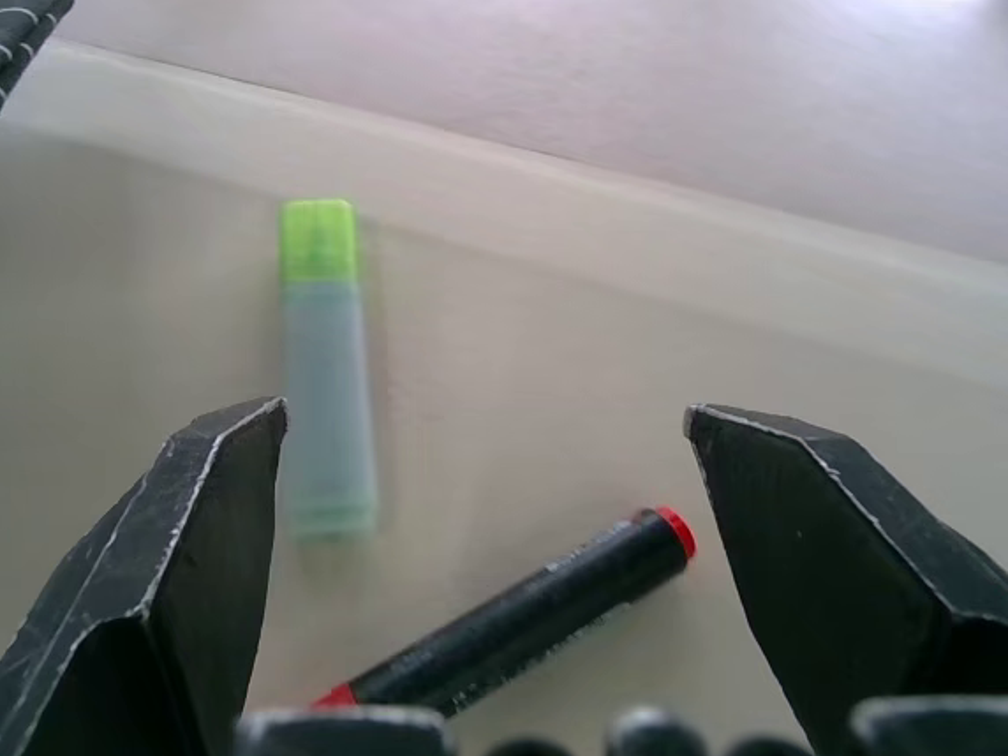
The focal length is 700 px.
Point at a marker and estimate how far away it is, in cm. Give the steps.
Pixel: (517, 628)
Edges: (389, 704), (689, 529)
Apparent span = √((689 - 389)² + (704 - 529)²) = 347 px
True span ≈ 7.3 cm
Depth = focal length · true span / apparent span = 700 · 7.3 / 347 = 14.7 cm
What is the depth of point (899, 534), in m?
0.063
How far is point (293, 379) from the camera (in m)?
0.170
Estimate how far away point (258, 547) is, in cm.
8.3
